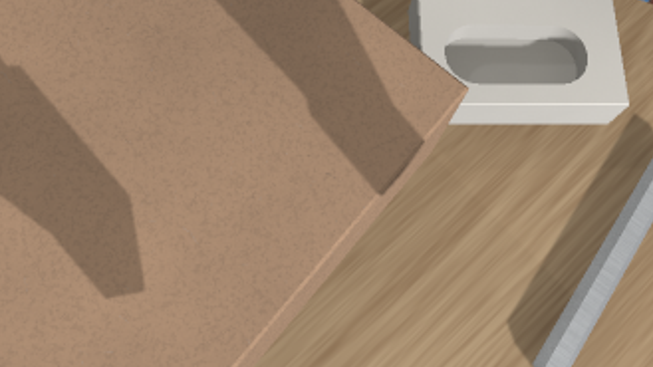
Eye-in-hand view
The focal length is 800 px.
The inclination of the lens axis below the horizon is 75 deg.
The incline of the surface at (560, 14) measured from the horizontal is 1 deg.
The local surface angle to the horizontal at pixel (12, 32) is 0 deg.
